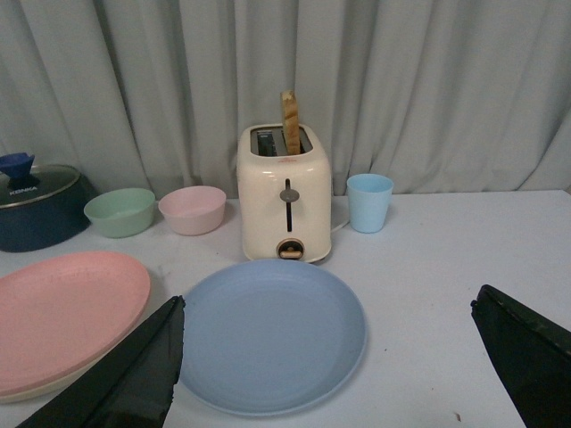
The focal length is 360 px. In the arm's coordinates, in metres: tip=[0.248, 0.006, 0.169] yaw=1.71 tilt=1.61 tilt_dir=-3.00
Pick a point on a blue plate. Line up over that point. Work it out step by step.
Blue plate: pixel (277, 327)
Where the gripper would land: below the image
Offset right in the image ≈ -0.028 m
Offset up in the image ≈ 0.240 m
Image right, in the arm's axes = (cos(yaw), sin(yaw)) = (cos(1.71), sin(1.71)) = (-0.139, 0.990)
Image up, in the arm's axes = (-sin(yaw), cos(yaw)) = (-0.990, -0.139)
Move = offset right × image right + offset up × image up = -0.028 × (-0.139, 0.990) + 0.240 × (-0.990, -0.139) = (-0.234, -0.061) m
Goal = tip + move = (0.248, 0.006) + (-0.234, -0.061) = (0.014, -0.055) m
Distance to move = √((-0.234)² + (-0.061)²) = 0.242 m
Lined up before moving (within 0.02 m)? 0.242 ≥ 0.02, so no
